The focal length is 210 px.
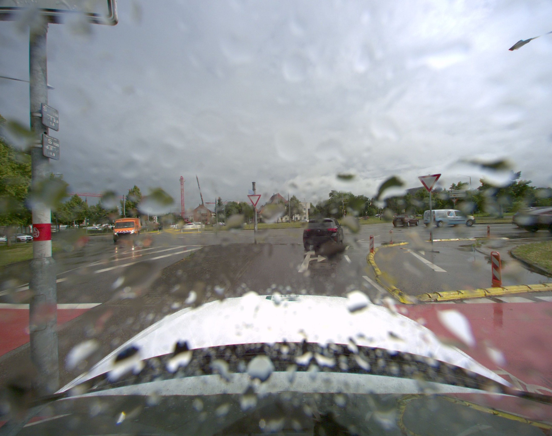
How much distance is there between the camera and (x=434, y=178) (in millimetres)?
8648

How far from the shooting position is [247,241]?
1206 cm

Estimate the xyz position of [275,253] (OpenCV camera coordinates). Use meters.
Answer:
(-0.22, 1.63, 9.25)

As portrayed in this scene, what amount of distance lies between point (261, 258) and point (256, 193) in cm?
533

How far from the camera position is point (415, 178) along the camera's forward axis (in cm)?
942

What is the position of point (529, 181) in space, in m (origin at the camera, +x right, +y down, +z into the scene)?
(46.47, -6.44, 38.41)

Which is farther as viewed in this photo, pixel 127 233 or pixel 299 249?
pixel 127 233

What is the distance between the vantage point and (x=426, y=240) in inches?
458

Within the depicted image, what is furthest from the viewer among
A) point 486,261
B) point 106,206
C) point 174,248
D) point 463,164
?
point 106,206

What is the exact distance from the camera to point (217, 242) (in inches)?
504

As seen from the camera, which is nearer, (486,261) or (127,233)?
(486,261)

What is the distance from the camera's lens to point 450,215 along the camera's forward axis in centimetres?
2107

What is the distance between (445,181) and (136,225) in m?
29.5

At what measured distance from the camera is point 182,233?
102 feet

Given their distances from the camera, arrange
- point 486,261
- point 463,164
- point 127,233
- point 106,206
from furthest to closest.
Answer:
point 106,206, point 127,233, point 463,164, point 486,261

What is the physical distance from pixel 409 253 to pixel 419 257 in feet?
2.33

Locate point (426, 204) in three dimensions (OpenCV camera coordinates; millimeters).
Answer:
(42560, -3621, 59824)

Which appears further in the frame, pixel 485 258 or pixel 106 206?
pixel 106 206

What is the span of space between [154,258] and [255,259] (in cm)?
509

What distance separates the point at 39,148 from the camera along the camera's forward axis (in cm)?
187

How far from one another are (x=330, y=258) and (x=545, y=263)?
6131 millimetres

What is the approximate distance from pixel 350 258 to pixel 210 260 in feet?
18.0

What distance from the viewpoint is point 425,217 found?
883 inches
